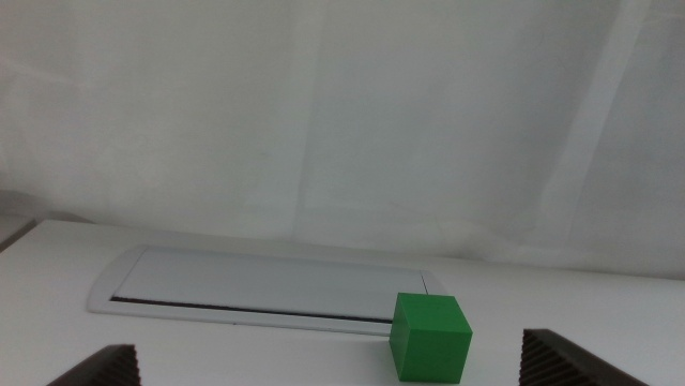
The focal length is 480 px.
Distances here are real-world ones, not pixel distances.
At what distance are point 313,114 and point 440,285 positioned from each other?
230 millimetres

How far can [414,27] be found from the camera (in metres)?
0.484

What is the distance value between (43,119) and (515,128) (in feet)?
1.666

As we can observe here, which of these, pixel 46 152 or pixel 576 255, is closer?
pixel 46 152

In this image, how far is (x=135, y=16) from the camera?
1.540ft

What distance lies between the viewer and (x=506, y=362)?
0.423m

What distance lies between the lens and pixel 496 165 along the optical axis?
1.828ft

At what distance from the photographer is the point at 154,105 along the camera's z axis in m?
0.508

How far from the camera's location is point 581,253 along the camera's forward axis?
0.618m

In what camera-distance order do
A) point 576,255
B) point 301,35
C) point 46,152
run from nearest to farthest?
point 301,35 < point 46,152 < point 576,255

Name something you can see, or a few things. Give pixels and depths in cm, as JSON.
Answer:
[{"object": "green cube", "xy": [430, 337], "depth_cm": 35.3}, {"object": "plate", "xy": [257, 288], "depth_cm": 46.4}]

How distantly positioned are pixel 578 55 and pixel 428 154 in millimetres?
185

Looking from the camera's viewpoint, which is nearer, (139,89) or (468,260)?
(139,89)

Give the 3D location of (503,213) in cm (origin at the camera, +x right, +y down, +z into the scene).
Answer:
(19.5, 2.4, 58.5)

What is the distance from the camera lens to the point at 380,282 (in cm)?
51.4

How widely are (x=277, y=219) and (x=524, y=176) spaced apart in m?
0.292

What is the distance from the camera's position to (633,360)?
1.459ft

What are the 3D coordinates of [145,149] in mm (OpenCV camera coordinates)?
(-214, -48, 530)
